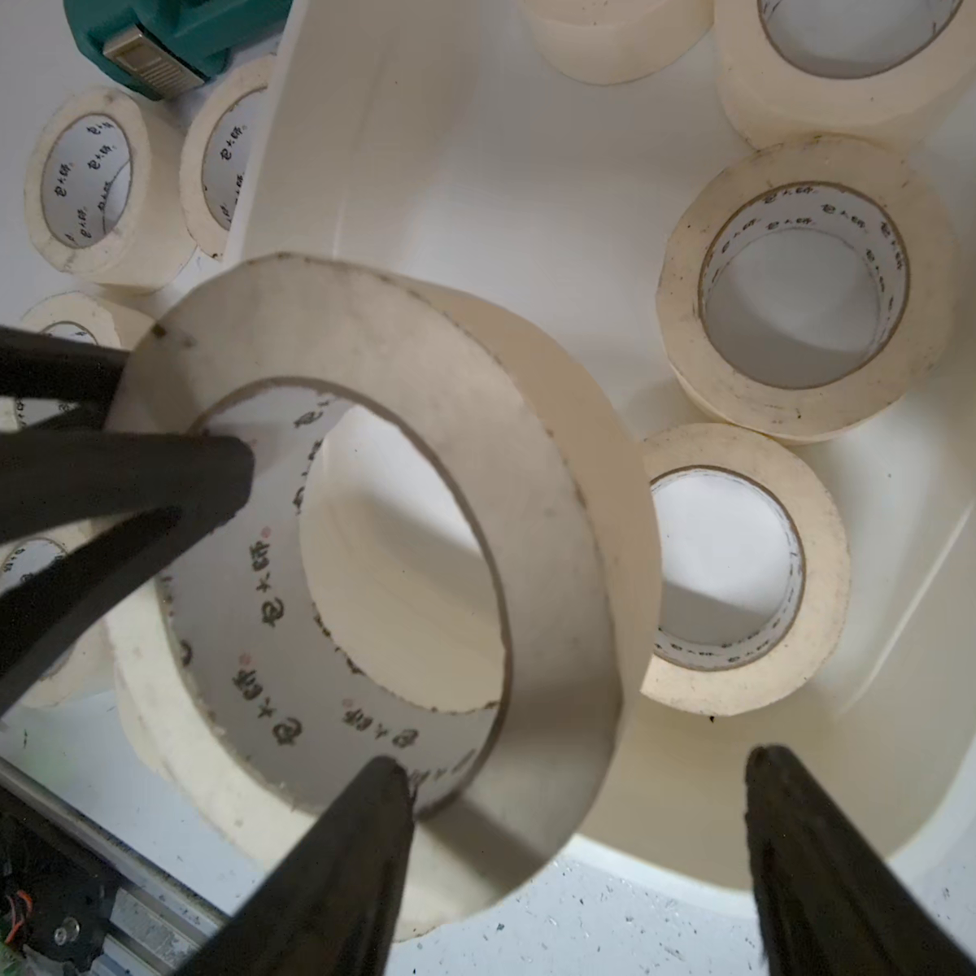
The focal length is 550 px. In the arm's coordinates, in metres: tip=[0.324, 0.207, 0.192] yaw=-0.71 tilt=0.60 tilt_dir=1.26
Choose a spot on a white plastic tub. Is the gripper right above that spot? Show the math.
White plastic tub: pixel (477, 174)
Spot straight below the gripper: (572, 781)
Gap right in the picture ≈ -0.097 m
Gap up in the picture ≈ 0.225 m
Picture right, in the arm's axes = (cos(yaw), sin(yaw)) = (cos(-0.71), sin(-0.71)) = (0.758, -0.652)
Picture up, in the arm's axes = (-sin(yaw), cos(yaw)) = (0.652, 0.758)
Move = gap right × picture right + gap up × picture up = -0.097 × (0.758, -0.652) + 0.225 × (0.652, 0.758) = (0.073, 0.234) m
New position = tip + move = (0.324, 0.207) + (0.073, 0.234) = (0.397, 0.441) m
Distance to move = √(0.073² + 0.234²) = 0.245 m
Lined up (within 0.02 m)? 0.245 ≥ 0.02, so no
